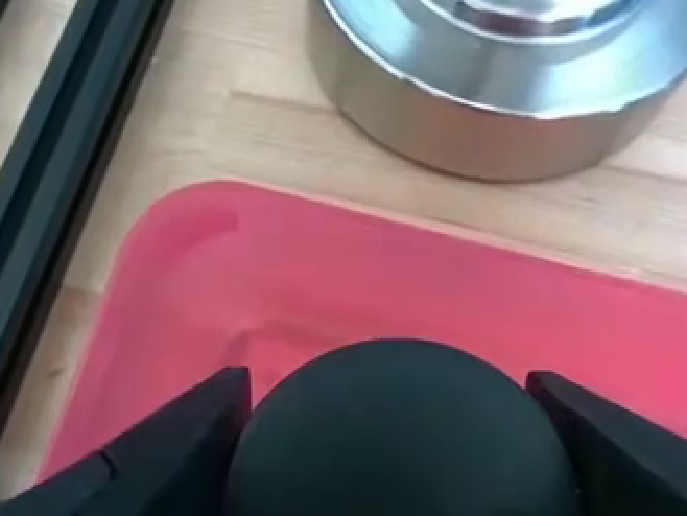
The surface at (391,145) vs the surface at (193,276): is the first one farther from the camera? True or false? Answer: true
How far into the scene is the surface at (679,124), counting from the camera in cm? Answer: 21.7
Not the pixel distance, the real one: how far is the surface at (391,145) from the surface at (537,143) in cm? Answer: 4.3
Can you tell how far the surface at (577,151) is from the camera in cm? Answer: 19.7
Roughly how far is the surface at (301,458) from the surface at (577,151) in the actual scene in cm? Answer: 14.7
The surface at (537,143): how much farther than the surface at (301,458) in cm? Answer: 11.0
